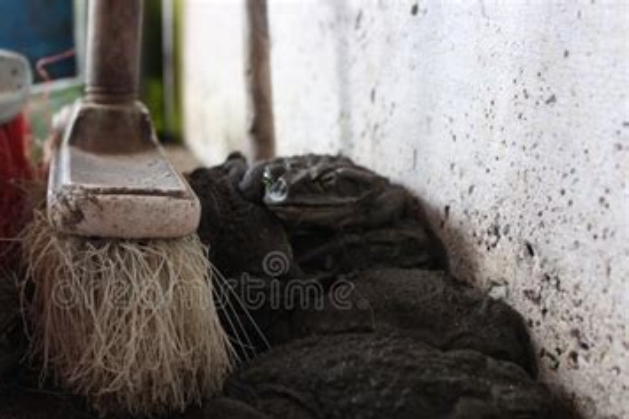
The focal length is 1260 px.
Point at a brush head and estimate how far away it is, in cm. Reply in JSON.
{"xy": [126, 320], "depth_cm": 44.6}
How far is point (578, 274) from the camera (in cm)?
40.8
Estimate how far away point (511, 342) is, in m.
0.43
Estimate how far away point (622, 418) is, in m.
0.39
